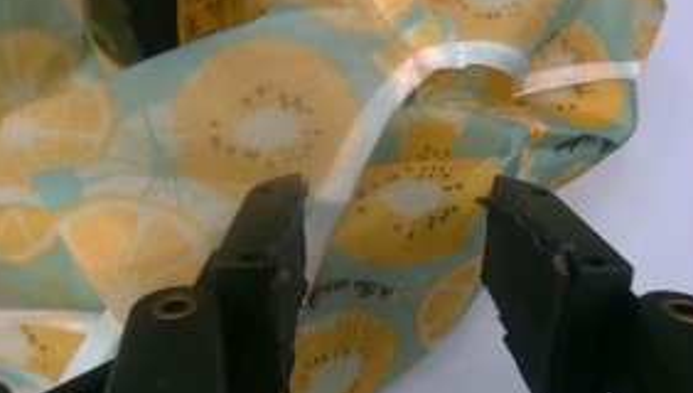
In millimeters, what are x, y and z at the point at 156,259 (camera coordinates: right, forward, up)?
(-44, 122, -14)

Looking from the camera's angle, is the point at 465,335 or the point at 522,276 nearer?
the point at 522,276

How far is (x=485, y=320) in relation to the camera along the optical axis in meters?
0.204

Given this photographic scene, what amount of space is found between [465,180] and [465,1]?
0.169 ft

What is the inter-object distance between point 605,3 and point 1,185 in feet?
0.657

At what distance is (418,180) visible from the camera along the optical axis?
5.72 inches

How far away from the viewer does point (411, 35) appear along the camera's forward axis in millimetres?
147

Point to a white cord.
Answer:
[374, 133]

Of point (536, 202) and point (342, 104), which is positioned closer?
point (536, 202)

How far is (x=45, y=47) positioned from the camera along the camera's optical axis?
7.36 inches

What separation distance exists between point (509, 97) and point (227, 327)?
11.8 centimetres

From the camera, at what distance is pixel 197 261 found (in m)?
0.124

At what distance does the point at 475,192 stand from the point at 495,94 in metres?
0.034

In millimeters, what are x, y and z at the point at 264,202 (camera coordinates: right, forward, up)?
(-14, 94, -1)

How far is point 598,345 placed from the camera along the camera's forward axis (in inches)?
2.98

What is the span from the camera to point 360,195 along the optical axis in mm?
143

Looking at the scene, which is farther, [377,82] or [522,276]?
[377,82]

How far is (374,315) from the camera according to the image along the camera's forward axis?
15.8 centimetres
